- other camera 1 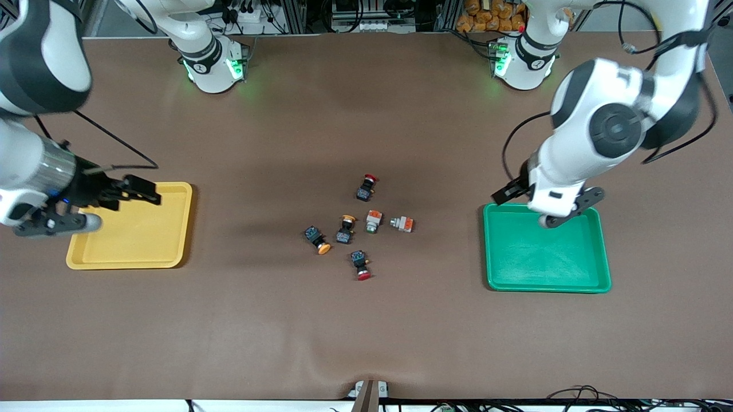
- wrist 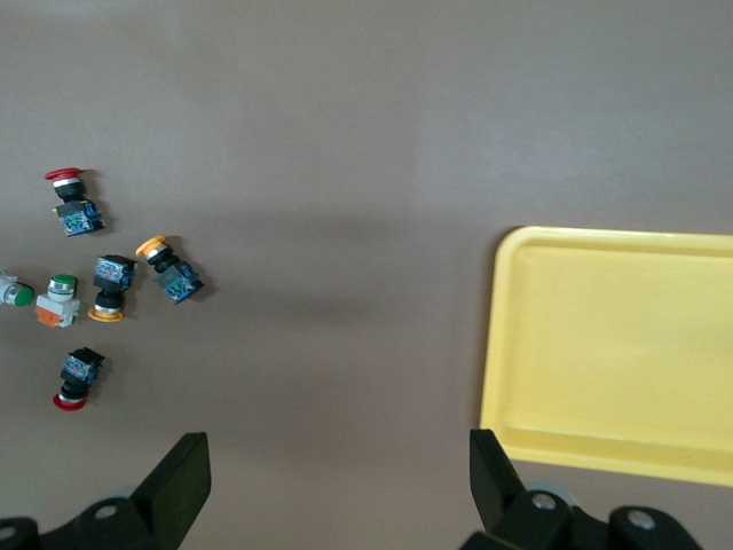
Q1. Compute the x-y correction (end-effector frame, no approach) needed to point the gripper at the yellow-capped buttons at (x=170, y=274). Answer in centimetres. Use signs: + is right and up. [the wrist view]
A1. (-22.2, +2.1)

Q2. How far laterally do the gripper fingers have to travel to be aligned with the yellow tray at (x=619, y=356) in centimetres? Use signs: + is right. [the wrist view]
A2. +28.9

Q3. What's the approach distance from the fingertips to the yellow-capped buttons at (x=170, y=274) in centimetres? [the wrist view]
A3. 36.6

